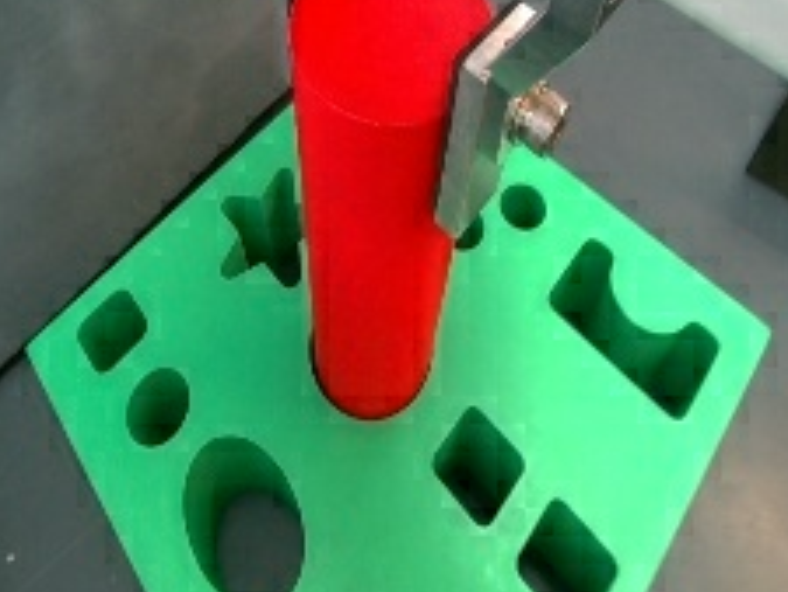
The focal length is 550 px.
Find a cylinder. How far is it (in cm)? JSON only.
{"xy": [376, 36], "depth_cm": 13.1}
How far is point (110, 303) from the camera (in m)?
0.26
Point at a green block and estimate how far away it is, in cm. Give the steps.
Pixel: (586, 383)
Endpoints: (99, 285), (659, 558)
Apparent size = sqrt((659 - 99)^2 + (558 - 285)^2) = 623 px
Actual size: about 24.9 cm
Depth = focal length * actual size / apparent size = 550 * 24.9 / 623 = 22.0 cm
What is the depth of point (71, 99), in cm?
31.4
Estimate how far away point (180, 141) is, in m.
0.35
